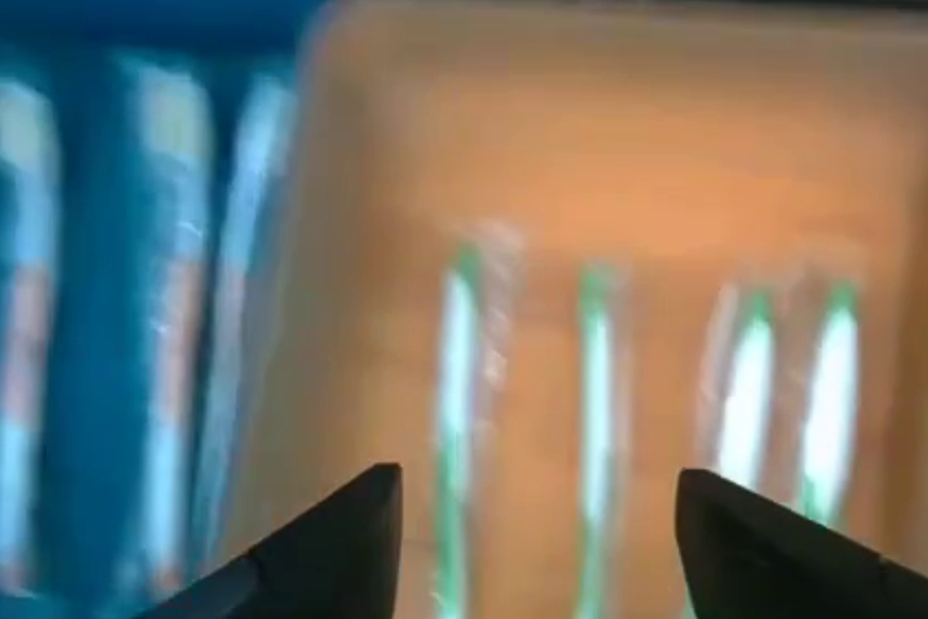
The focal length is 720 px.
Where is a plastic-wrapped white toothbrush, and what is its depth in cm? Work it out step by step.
Pixel: (265, 120)
Edges: (193, 536), (273, 72)
Size in pixels = √((273 − 193)² + (536 − 72)²) = 471 px
Physical size ≈ 16.3 cm
Distance = focal length × physical size / size in pixels = 720 × 16.3 / 471 = 24.9 cm
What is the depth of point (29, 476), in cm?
25.1
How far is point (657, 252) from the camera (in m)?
0.227
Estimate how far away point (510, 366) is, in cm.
23.5
